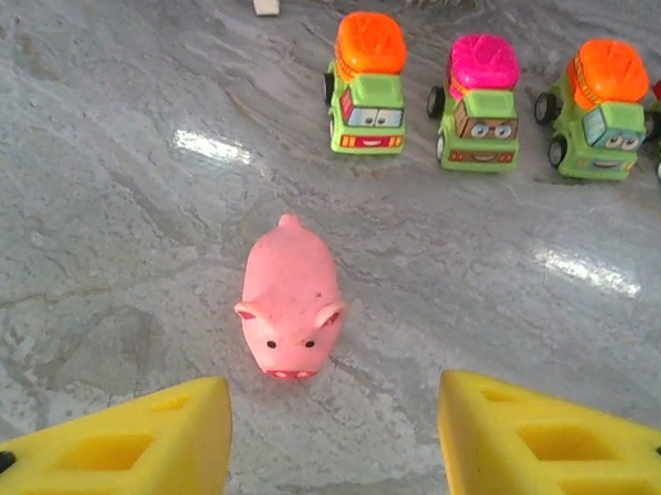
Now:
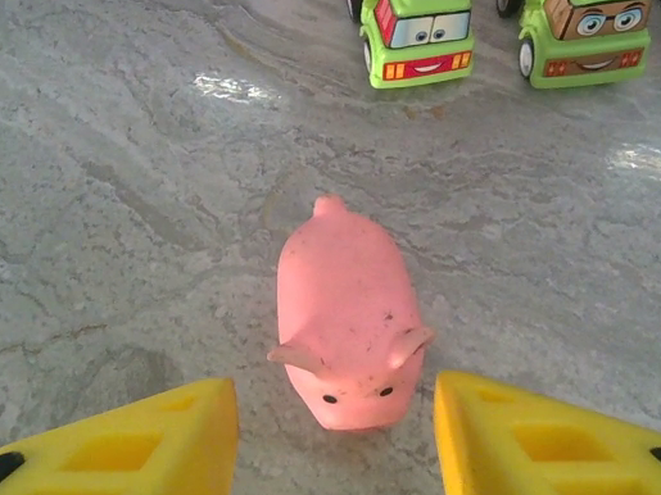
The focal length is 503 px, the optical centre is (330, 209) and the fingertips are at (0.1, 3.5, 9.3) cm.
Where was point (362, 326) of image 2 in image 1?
[300, 298]
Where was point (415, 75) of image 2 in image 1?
[362, 146]
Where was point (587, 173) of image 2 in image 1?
[471, 231]
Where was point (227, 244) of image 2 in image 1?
[211, 244]
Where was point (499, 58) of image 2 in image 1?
[424, 144]
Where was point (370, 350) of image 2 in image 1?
[303, 313]
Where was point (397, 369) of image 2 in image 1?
[319, 328]
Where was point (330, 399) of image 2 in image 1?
[271, 344]
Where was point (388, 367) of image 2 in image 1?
[313, 326]
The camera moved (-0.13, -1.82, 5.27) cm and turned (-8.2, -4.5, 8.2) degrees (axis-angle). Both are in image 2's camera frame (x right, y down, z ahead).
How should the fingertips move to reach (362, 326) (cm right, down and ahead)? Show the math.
Match in image 1: (300, 298)
Lens distortion: small
With the camera's turn undone = (300, 298) rotated by (8.2, 4.5, -8.2) degrees = (347, 226)
Disparity in y = 226 - 326 = -100 px
Pixels from centre = 226 - 209 = 17 px
Depth = (focal length · move down - pixels from centre · move ahead) / disparity = (503 · (-1.82) - 17 · 5.27) / (-100) = (-915.46 - 89.59) / (-100) = -1005.05 / (-100) = 10.1 cm
Right of the camera = (x - centre x) · depth / focal length = (362 - 330) · 10.1 / 503 = 0.6 cm
Down from the camera = (y - centre y) · depth / focal length = (326 - 209) · 10.1 / 503 = 2.3 cm
From the fingertips = (right, down, depth) - fingertips = (0.6, 2.3, 10.1) - (0.1, 3.5, 9.3) = (0.5, -1.2, 0.8) cm
Between the fingers? maybe
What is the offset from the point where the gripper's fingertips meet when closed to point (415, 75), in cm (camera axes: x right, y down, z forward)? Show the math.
Match in image 1: (362, 146)
Lens distortion: small
With the camera's turn undone = (362, 146) rotated by (8.2, 4.5, -8.2) degrees = (388, 63)
Disparity in x = 388 - 415 = -27 px
Pixels from centre = 388 - 330 = 58 px
Depth = (focal length · move right - pixels from centre · move ahead) / disparity = (503 · (-0.13) - 58 · 5.27) / (-27) = (-65.39 - 305.66) / (-27) = -371.05 / (-27) = 13.7 cm
Right of the camera = (x - centre x) · depth / focal length = (415 - 330) · 13.7 / 503 = 2.3 cm
Down from the camera = (y - centre y) · depth / focal length = (75 - 209) · 13.7 / 503 = -3.6 cm
From the fingertips = (right, down, depth) - fingertips = (2.3, -3.6, 13.7) - (0.1, 3.5, 9.3) = (2.2, -7.1, 4.4) cm
Between the fingers? no
